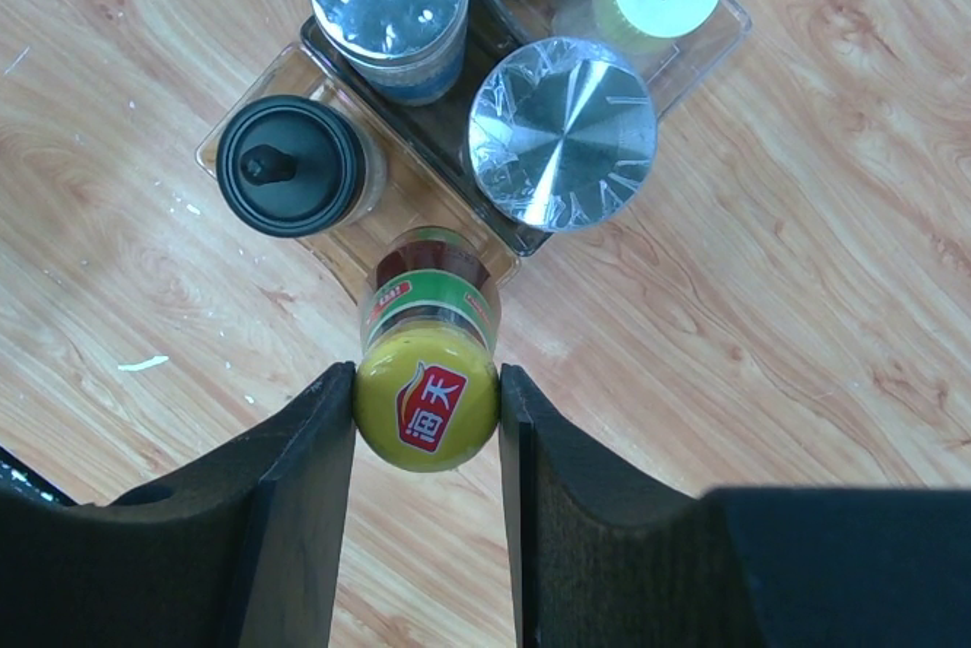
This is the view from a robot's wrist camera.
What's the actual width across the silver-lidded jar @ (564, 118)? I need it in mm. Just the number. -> 67
